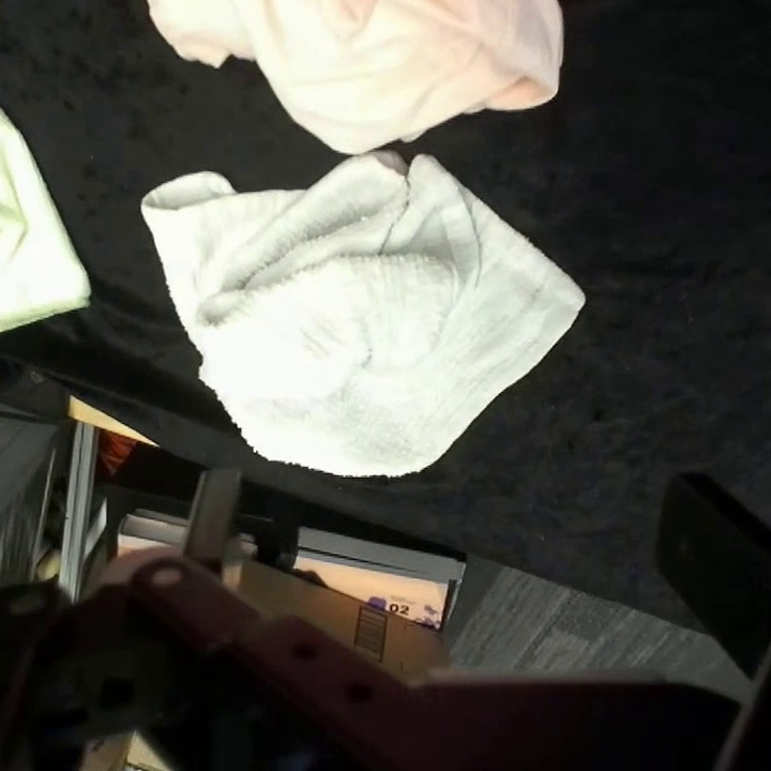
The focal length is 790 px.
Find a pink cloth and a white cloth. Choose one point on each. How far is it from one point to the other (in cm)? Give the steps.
Pink cloth: pixel (379, 65), depth: about 33.0 cm
White cloth: pixel (369, 301), depth: about 37.9 cm
Offset in the image plane: about 9.3 cm
Depth offset = 37.9 - 33.0 = 4.9 cm
Straight-line distance = sqrt(offset in the image plane^2 + depth offset^2) = sqrt(9.3^2 + 4.9^2) = 10.5 cm
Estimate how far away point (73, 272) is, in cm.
46.5
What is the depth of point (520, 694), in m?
0.094
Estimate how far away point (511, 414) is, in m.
0.467
